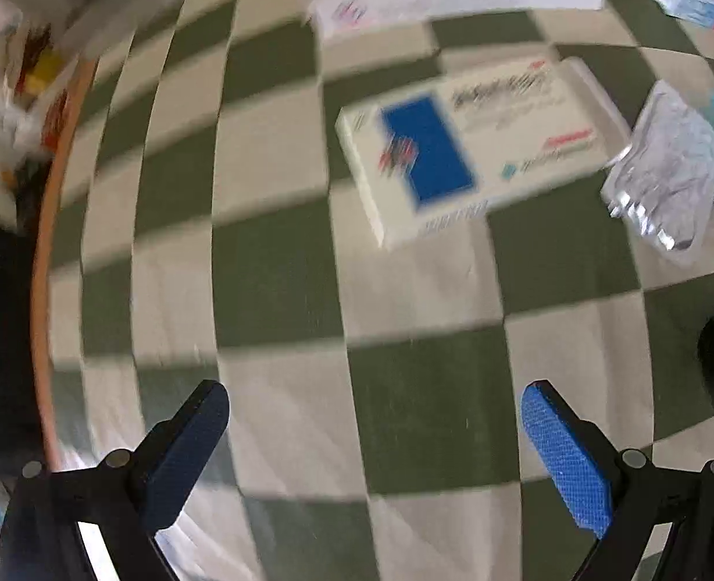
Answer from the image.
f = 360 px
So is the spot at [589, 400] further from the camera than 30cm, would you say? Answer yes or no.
no

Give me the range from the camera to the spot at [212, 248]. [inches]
10.0

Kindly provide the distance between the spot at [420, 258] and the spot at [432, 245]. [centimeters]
1.1

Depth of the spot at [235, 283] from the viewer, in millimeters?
244

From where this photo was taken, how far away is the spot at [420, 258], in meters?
0.212

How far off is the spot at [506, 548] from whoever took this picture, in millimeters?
172

